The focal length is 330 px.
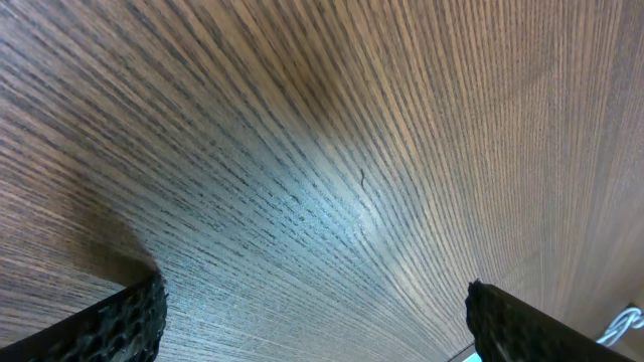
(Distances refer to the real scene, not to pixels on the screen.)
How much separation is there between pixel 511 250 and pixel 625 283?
0.489 meters

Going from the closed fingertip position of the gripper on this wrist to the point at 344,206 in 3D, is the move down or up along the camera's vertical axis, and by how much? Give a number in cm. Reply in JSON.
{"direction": "up", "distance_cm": 2.5}

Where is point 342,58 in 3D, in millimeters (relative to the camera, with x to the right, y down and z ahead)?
(5, -32, 84)

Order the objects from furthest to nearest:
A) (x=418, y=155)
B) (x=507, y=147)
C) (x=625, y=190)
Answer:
(x=625, y=190) → (x=507, y=147) → (x=418, y=155)

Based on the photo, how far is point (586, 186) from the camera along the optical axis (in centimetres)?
21.0

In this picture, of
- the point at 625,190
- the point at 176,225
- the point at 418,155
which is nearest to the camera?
the point at 176,225

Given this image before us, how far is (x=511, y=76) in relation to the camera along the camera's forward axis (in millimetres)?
118

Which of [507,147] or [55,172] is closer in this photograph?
[55,172]

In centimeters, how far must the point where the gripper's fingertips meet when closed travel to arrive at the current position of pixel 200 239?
3.9

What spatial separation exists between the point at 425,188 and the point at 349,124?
0.169 ft

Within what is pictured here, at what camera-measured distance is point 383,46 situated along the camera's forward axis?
0.088 metres

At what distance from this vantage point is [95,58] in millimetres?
61

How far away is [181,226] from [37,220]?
31mm

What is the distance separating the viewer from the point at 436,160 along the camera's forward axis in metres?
0.125

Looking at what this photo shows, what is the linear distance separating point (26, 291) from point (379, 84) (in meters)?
0.106

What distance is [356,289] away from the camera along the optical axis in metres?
0.150

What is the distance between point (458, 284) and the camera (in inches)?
7.93

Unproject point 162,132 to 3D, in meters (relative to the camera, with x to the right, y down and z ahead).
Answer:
(-0.037, -0.011, 0.074)

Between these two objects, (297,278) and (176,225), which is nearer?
(176,225)

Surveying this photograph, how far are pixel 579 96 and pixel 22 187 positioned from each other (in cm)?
19.9

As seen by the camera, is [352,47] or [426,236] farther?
[426,236]

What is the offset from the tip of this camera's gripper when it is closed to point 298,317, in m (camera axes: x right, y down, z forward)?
(-0.010, 0.025, 0.046)

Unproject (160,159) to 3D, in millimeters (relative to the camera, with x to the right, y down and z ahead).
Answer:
(-39, -5, 77)

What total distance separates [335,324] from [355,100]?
0.115 meters

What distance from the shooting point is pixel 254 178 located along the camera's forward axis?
0.092 meters

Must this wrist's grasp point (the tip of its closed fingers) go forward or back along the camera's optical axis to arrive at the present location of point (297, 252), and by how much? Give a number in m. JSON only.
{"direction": "forward", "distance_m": 0.023}

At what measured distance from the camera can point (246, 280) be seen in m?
0.113
